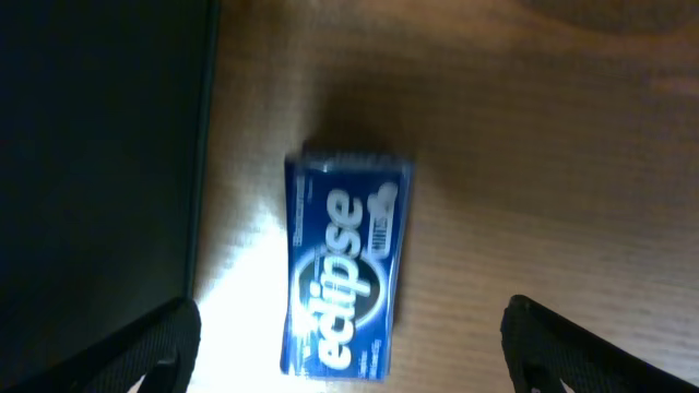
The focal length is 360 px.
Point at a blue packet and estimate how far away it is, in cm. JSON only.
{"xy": [347, 189], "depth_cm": 10.4}
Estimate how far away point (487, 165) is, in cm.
12.4
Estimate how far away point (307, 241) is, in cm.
10.7
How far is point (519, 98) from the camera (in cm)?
11.8
